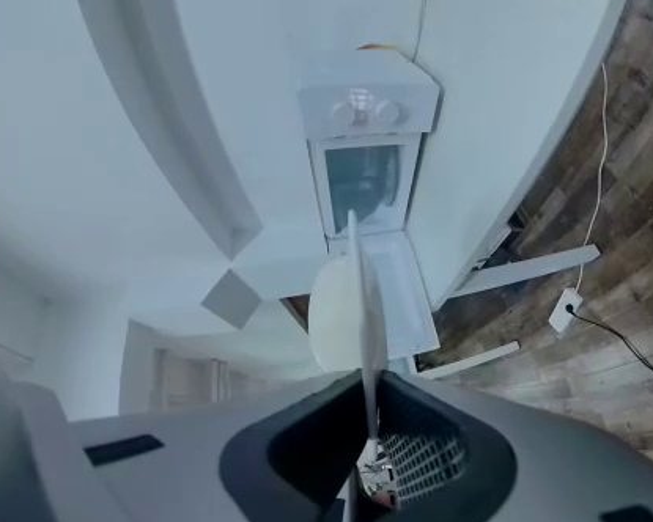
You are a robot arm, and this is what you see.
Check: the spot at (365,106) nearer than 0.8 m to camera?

Yes

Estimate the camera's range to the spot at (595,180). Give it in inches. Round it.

I'd estimate 20 in.

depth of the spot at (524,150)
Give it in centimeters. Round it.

19 cm from the camera.

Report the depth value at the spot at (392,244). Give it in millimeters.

Somewhere near 676 mm.

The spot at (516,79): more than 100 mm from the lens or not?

Yes

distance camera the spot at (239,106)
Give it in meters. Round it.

About 0.66 m from the camera.

